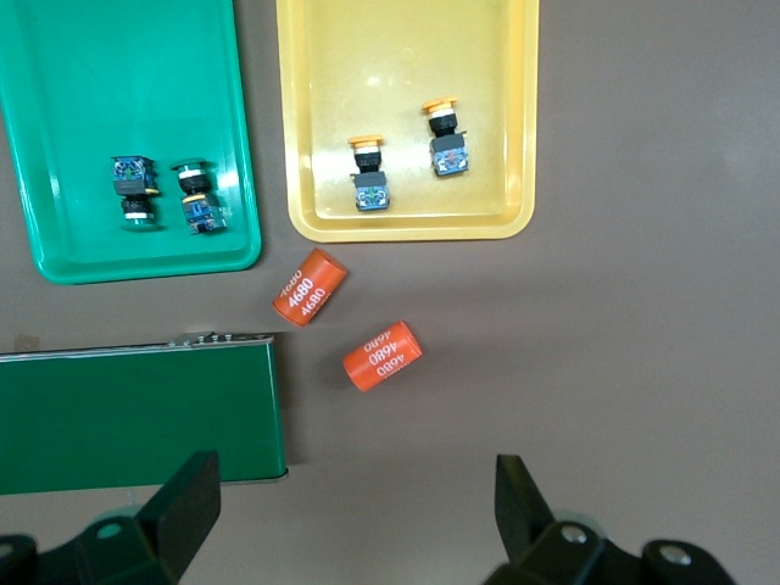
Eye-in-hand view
What's the approach distance from the fingertips to the orange printed cylinder at <318, 277>?
Approximately 0.356m.
How far across, left or right, is the orange printed cylinder at <318, 277> from the jaws?
Close to 0.066m to the left.
Homework: given the wrist camera view, must the robot's hand move up or down to point directly at the orange printed cylinder at <318, 277>?
Direction: up.
